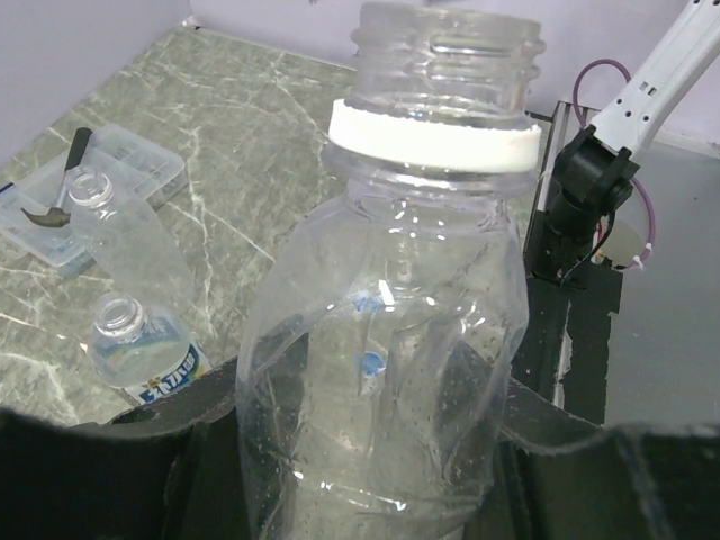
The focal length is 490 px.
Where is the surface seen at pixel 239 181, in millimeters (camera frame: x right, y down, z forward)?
(-166, -122, 686)

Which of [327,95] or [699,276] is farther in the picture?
[327,95]

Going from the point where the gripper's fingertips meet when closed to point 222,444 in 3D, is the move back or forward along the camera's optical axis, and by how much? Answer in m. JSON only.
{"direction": "back", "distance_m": 0.075}

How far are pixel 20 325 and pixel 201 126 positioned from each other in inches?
14.49

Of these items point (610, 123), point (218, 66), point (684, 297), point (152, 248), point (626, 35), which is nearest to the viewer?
point (152, 248)

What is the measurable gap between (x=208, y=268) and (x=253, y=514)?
535mm

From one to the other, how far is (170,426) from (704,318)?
66.6cm

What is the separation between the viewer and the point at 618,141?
0.506 meters

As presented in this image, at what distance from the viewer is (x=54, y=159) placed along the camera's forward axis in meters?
0.635

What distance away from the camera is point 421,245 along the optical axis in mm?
69

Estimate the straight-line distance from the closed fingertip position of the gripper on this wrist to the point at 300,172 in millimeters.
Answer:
578

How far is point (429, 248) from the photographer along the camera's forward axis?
0.069 m

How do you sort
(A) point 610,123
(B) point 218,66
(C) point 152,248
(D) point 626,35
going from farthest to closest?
1. (B) point 218,66
2. (D) point 626,35
3. (A) point 610,123
4. (C) point 152,248

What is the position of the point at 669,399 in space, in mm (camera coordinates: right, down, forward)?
(337, 141, 502)

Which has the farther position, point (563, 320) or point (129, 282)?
point (563, 320)

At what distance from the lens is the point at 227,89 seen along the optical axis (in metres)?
0.807

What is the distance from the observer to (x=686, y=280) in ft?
1.955

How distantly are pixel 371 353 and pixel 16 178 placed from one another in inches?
30.60

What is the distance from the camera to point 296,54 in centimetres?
87.7

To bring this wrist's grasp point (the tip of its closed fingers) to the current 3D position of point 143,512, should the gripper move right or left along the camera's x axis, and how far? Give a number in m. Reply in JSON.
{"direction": "left", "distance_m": 0.030}

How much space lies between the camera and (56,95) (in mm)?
744

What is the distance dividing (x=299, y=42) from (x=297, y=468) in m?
0.963

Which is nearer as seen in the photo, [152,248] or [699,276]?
[152,248]

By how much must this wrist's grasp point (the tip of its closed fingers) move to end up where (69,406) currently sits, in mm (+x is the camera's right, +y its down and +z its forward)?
(-292, 117, 347)

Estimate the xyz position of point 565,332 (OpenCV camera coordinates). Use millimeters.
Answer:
(239, 73, 549)

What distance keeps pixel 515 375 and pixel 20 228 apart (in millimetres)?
577

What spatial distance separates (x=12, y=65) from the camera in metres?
0.673
